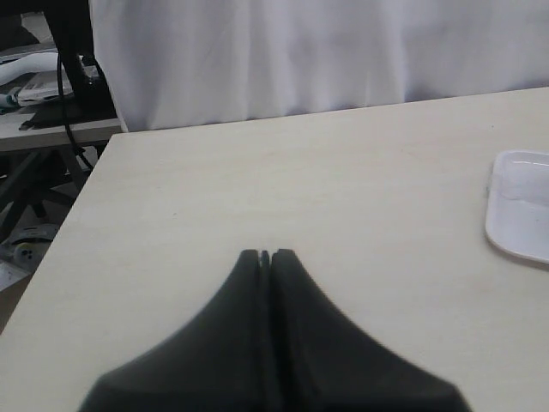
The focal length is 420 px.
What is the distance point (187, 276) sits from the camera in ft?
1.287

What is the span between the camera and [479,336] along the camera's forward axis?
12.27 inches

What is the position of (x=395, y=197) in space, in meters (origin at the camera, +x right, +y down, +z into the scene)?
(0.135, 0.012, 0.464)

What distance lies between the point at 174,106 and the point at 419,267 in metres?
0.450

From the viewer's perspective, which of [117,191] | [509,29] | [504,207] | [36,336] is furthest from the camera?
[509,29]

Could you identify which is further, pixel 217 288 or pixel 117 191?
pixel 117 191

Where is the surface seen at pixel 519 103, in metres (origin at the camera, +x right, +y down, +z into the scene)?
(0.366, -0.124, 0.633)

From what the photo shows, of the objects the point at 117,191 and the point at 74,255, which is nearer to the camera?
the point at 74,255

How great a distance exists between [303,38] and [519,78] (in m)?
0.353

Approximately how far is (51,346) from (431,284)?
0.313m

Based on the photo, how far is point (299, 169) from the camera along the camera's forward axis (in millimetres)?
534

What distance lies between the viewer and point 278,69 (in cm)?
63.4

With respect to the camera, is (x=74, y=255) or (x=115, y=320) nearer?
(x=115, y=320)

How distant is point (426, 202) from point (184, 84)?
1.294 feet

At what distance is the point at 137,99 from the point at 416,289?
49.7 centimetres

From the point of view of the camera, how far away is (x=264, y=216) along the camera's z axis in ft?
1.506

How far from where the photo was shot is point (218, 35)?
0.603 meters

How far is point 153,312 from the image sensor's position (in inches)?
14.22

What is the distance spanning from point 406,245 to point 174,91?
1.389 ft

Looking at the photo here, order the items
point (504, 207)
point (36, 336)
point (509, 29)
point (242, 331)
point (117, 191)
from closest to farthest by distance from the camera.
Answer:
1. point (242, 331)
2. point (36, 336)
3. point (504, 207)
4. point (117, 191)
5. point (509, 29)

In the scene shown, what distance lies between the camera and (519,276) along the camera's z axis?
0.355m

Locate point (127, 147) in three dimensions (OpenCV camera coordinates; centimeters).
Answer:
(-21.9, -6.0, 63.9)

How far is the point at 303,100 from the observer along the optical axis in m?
0.668
